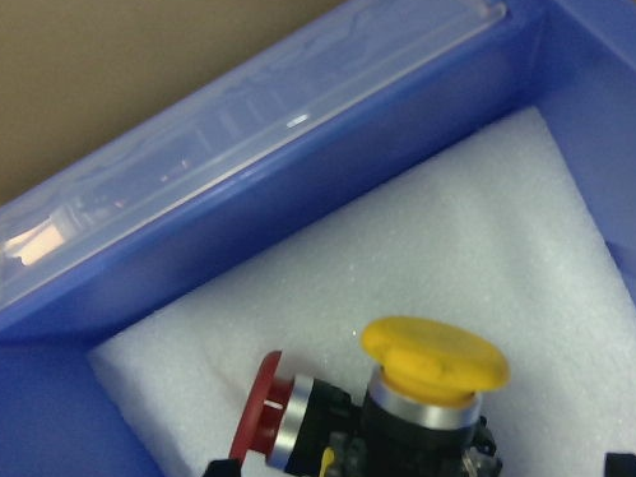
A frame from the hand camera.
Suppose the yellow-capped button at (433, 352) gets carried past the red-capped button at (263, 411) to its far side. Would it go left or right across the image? Left
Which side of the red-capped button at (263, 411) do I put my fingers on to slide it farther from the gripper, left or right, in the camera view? Right
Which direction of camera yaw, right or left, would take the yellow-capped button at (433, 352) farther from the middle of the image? Left
